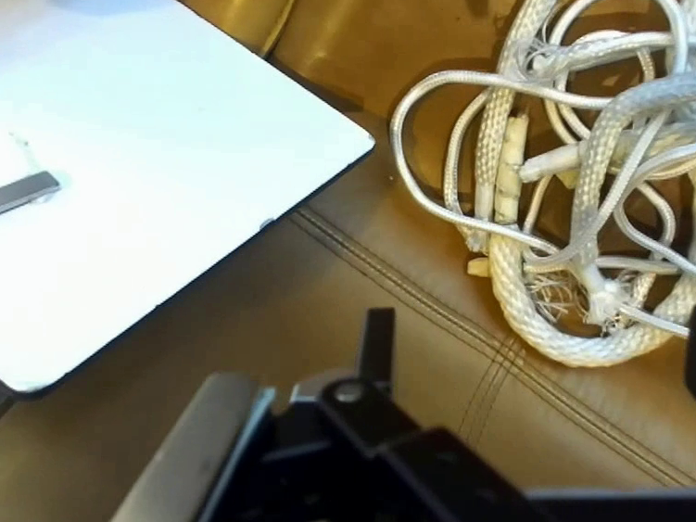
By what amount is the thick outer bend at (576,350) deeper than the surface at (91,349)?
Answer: ~15 centimetres
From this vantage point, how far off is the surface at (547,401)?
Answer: ~40 centimetres
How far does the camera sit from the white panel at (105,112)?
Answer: ~32 centimetres
